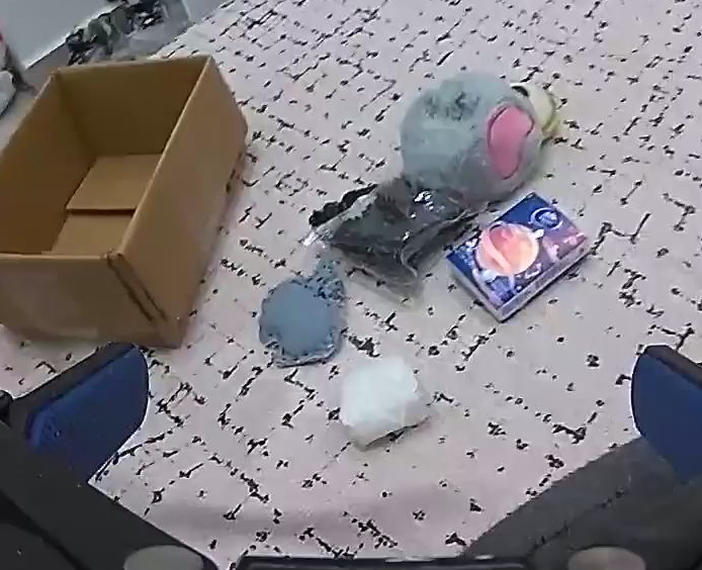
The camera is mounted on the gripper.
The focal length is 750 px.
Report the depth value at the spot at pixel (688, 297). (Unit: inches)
It's 16.0 in away.
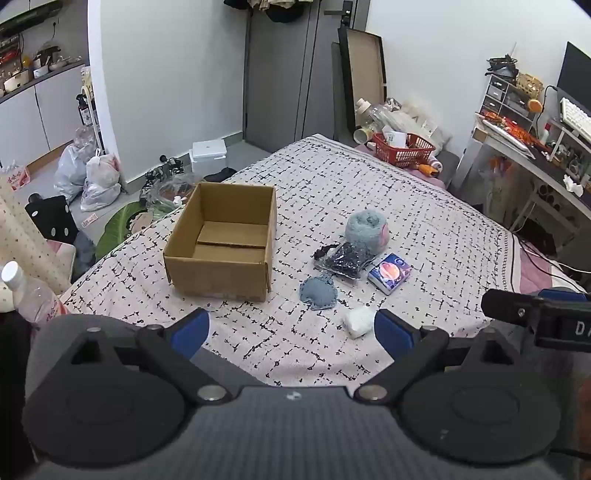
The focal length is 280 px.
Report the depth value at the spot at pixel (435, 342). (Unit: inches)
It's 3.2 in away.
